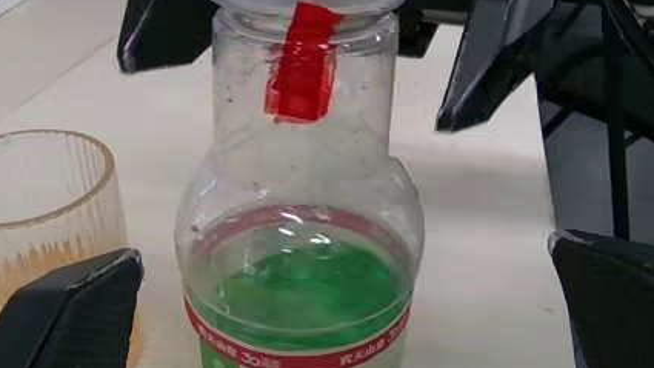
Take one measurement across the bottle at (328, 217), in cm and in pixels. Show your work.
Actual size ~ 6.2 cm
Opposite edges: (177, 217), (422, 217)
Apparent size = 422 - 177 = 245 px
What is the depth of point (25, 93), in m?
0.491
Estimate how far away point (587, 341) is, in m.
0.091
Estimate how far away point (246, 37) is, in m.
0.120
